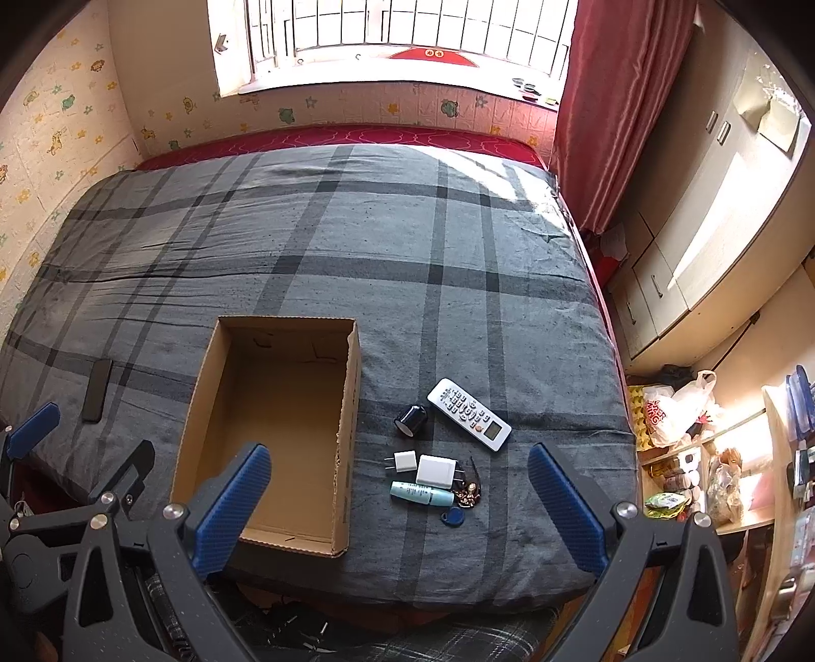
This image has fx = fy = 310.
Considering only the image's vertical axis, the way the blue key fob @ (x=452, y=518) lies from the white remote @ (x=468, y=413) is down.
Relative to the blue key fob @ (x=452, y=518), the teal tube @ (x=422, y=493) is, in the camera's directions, 42 mm left, 40 mm up and 3 mm forward.
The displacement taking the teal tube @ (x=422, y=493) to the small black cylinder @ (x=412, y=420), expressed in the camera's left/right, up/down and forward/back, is 13 mm left, 95 mm up and 42 mm forward.
